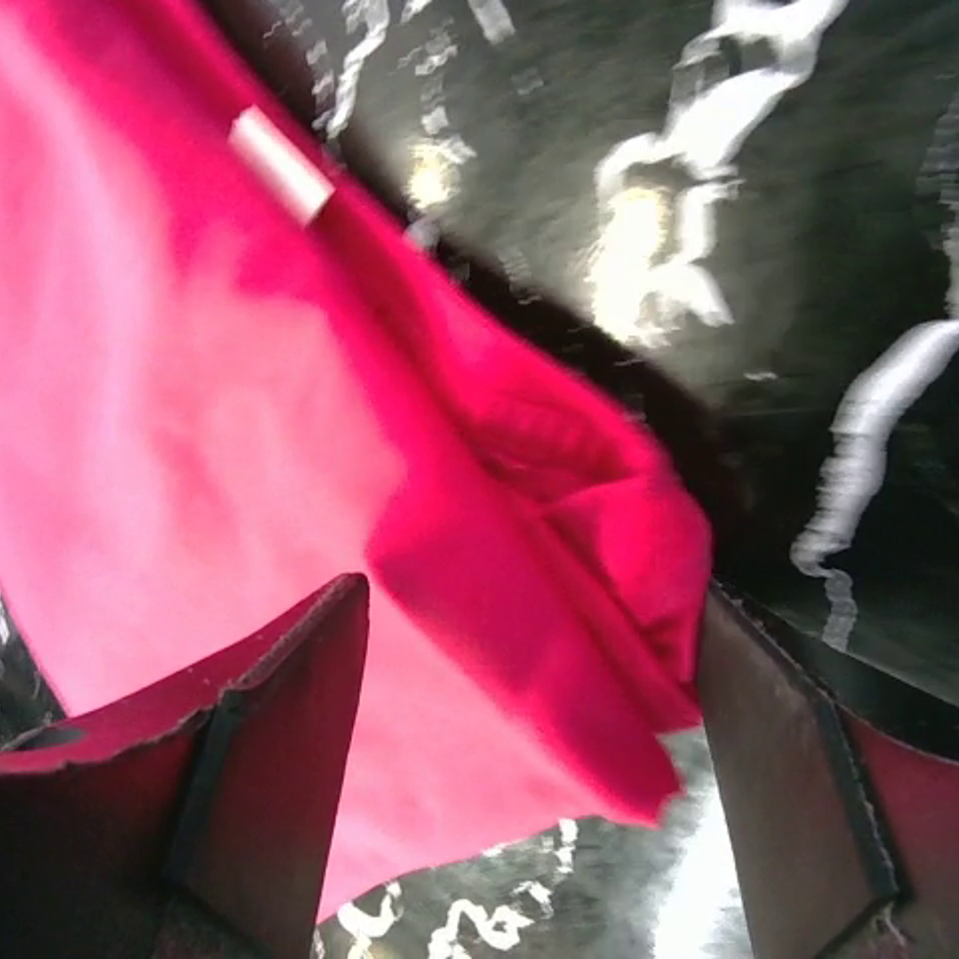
If the white tag seen at (268,150) were pushed sideways toward the image's middle, would it go left or right? Answer in JSON.
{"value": "right"}
Which way should the white tag seen at (268,150) slide to get farther from the centre of the photo, left or right? Answer in JSON.
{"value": "left"}
